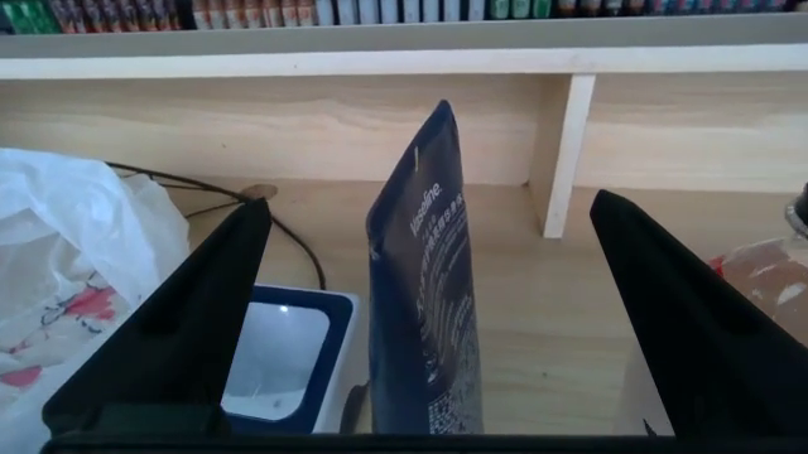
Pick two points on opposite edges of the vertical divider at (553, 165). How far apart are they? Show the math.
Actual size ≈ 15.4 cm
Opposite edges: (542, 234), (568, 75)
Size in the image = √((568 - 542)² + (234 - 75)²) = 161 px
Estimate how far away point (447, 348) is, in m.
0.141
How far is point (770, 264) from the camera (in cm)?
10.1
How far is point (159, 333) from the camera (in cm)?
7.4
